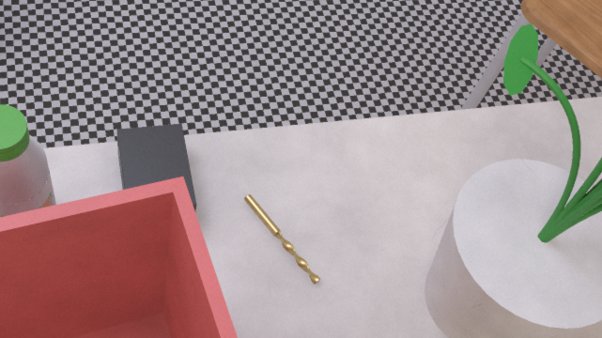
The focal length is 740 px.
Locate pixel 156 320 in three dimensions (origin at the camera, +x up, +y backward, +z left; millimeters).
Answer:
(-101, -490, 97)

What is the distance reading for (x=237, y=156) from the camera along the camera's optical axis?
22.52 inches

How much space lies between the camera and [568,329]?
0.436 meters

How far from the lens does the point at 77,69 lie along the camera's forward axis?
1727 mm

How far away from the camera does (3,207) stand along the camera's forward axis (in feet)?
1.438

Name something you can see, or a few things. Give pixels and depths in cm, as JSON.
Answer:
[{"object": "bottle", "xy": [8, 163], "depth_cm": 41.3}]

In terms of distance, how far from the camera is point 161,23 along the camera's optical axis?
6.048 ft

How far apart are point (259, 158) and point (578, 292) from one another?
0.248 metres

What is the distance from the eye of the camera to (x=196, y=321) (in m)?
0.372

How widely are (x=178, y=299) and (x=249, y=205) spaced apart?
14.5 cm

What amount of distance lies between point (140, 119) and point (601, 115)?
1.204 meters

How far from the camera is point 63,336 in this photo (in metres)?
0.466

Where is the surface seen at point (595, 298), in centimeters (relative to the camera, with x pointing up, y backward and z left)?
(-7.6, -44.6, -17.4)

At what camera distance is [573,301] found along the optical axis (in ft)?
1.449

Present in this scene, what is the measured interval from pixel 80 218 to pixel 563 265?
28.6 cm
